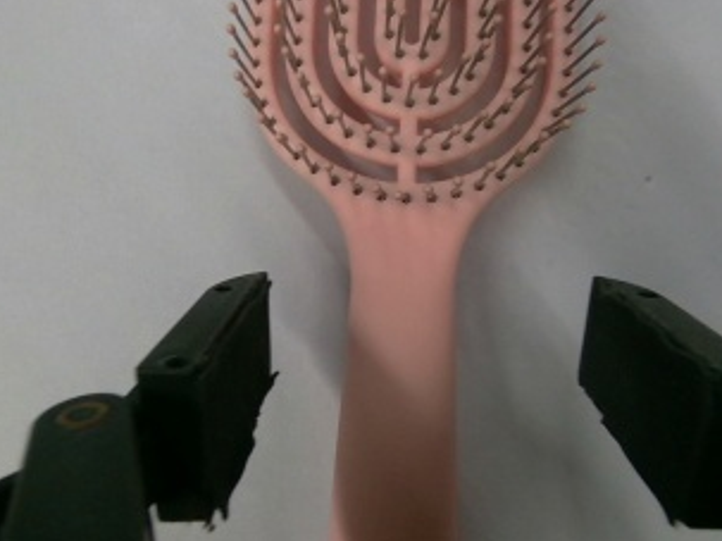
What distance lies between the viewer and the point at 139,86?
0.122 metres

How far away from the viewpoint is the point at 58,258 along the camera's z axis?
4.93 inches

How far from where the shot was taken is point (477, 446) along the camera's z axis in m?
0.121

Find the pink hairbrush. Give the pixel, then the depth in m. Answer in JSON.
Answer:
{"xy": [408, 222], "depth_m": 0.098}

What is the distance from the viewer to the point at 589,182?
0.117m

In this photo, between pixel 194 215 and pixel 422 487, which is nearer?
pixel 422 487

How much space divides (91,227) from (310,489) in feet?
0.266

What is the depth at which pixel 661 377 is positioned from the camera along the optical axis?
0.232ft

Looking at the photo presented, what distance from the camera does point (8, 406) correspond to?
127 millimetres

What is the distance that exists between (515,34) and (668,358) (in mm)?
70

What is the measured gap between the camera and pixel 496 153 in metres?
0.102

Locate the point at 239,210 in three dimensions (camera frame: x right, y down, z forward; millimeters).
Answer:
(-28, -14, 122)

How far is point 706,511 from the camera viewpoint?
6.6cm

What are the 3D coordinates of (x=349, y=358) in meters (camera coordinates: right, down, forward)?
(-0.002, 0.017, 0.101)

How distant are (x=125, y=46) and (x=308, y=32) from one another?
1.84 inches

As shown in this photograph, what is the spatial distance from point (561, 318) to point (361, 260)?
52mm

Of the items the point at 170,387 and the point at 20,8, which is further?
the point at 20,8

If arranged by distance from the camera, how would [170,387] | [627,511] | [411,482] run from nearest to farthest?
[170,387]
[411,482]
[627,511]
